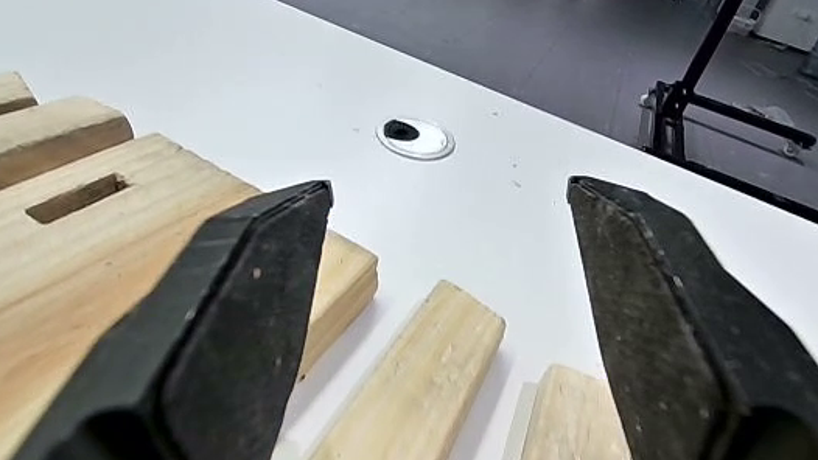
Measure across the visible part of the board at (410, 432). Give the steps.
Actual size ≈ 3.6 cm
Edges: (356, 393), (445, 457)
Size in pixels = √((445 - 356)² + (457 - 393)²) = 110 px
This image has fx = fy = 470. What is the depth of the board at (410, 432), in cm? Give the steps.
Depth = focal length · actual size / size in pixels = 470 · 3.6 / 110 = 15.4 cm
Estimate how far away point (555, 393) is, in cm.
18.1
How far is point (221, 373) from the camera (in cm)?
6.0
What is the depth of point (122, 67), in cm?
34.4
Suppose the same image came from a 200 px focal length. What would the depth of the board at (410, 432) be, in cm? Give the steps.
Depth = focal length · actual size / size in pixels = 200 · 3.6 / 110 = 6.5 cm
